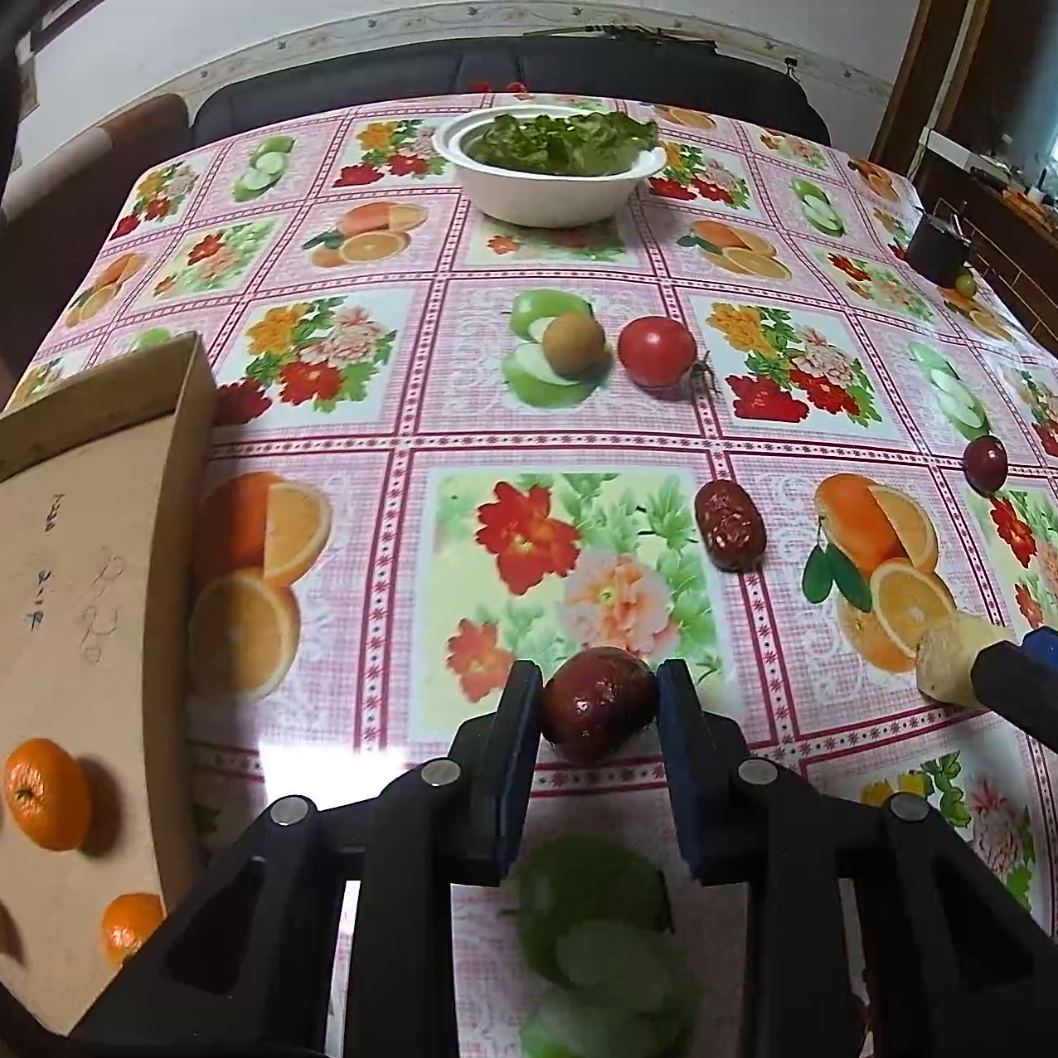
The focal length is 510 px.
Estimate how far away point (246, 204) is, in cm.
26.3
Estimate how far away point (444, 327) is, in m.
0.219
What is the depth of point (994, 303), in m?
0.357
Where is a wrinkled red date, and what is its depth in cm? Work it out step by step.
Position in the image: (729, 525)
Edge pixels: (700, 537), (761, 517)
Apparent size = √((761 - 700)² + (537 - 517)²) = 64 px
Actual size ≈ 2.2 cm
Depth = focal length × actual size / apparent size = 510 × 2.2 / 64 = 17.5 cm
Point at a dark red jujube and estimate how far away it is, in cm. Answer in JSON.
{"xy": [596, 703], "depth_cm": 10.5}
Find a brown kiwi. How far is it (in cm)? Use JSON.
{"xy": [571, 341], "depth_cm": 19.7}
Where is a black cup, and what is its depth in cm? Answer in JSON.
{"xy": [939, 241], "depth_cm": 32.3}
